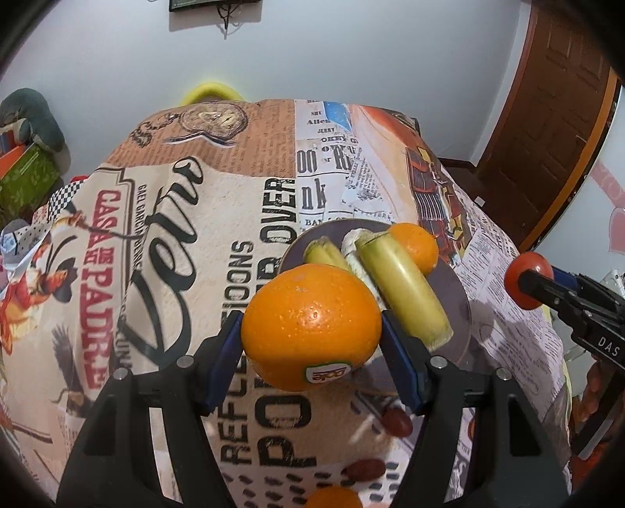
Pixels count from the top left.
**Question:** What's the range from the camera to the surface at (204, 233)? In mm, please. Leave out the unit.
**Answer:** 240

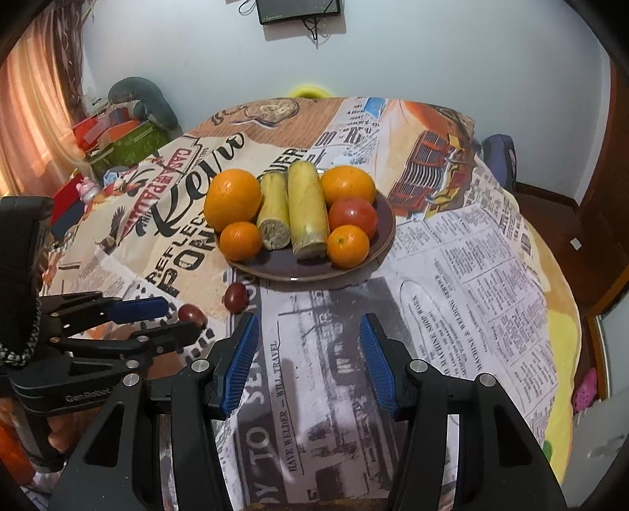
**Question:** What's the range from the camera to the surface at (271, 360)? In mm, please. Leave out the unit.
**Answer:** 165

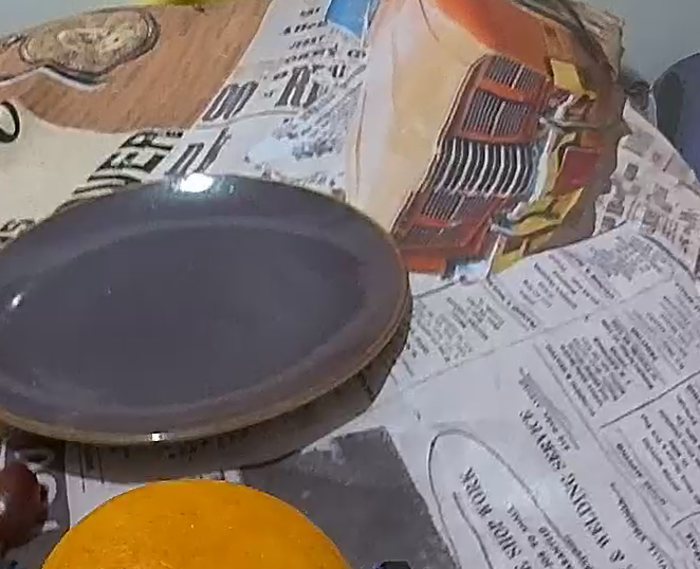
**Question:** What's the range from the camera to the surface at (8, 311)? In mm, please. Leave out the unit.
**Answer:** 257

